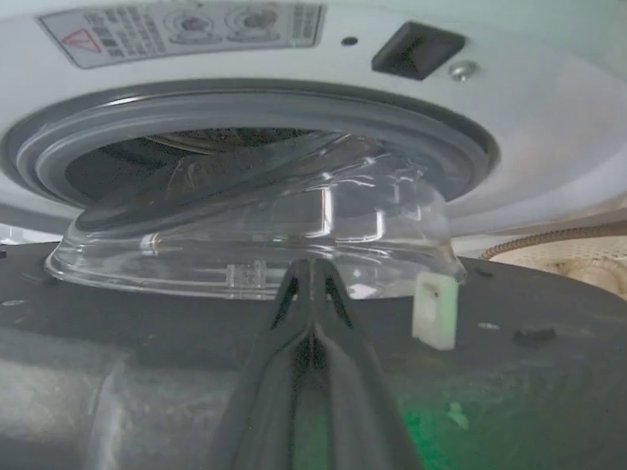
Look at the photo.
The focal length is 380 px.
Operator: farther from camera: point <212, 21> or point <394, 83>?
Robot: Point <394, 83>.
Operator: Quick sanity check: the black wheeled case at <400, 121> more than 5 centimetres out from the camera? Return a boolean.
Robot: I don't see the black wheeled case anywhere in the frame.
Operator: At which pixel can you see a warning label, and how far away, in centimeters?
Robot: <181, 25>, 9.9 centimetres
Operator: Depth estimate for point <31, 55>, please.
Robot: About 10.8 centimetres.
